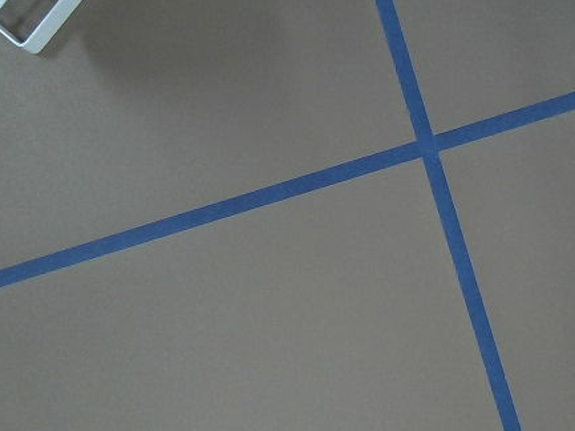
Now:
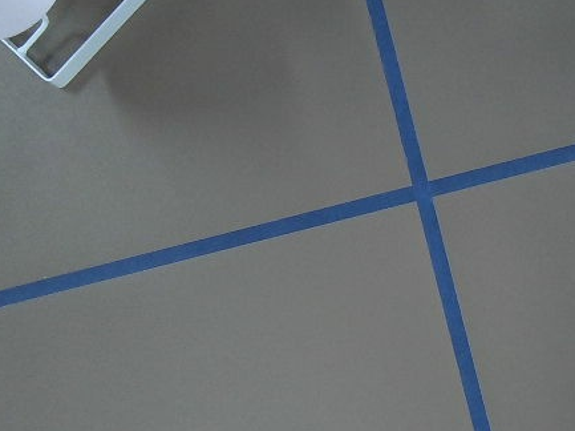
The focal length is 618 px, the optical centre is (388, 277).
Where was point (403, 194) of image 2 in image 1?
[407, 151]
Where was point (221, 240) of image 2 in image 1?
[216, 208]
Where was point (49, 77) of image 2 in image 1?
[22, 43]
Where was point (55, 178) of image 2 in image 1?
[35, 152]
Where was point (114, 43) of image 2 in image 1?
[89, 2]
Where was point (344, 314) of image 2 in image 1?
[351, 281]
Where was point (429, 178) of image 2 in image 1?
[434, 132]
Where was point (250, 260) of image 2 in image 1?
[249, 228]
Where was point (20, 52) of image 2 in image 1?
out of view
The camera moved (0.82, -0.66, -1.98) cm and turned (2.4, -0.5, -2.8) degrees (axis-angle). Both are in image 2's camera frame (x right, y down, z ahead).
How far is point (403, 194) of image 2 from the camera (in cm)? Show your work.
Match in image 1: (407, 151)
Lens distortion: small
With the camera's turn undone = (407, 151) rotated by (-2.4, 0.5, 2.8) degrees = (418, 179)
Shift in x = 418 − 403 = 15 px
Pixels from centre = 418 − 388 = 30 px
Depth = (focal length × move right − pixels from centre × move ahead) ÷ shift = (618 × 0.82 − 30 × (-1.98)) ÷ 15 = (506.76 − (-59.4)) ÷ 15 = 566.16 ÷ 15 = 37.7 cm
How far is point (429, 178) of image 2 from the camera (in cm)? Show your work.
Match in image 1: (434, 132)
Lens distortion: small
With the camera's turn undone = (434, 132) rotated by (-2.4, 0.5, 2.8) degrees = (445, 161)
Shift in y = 161 − 178 = -17 px
Pixels from centre = 161 − 277 = -116 px
Depth = (focal length × move down − pixels from centre × move ahead) ÷ shift = (618 × (-0.66) − (-116) × (-1.98)) ÷ (-17) = (-407.88 − 229.68) ÷ (-17) = -637.56 ÷ (-17) = 37.5 cm
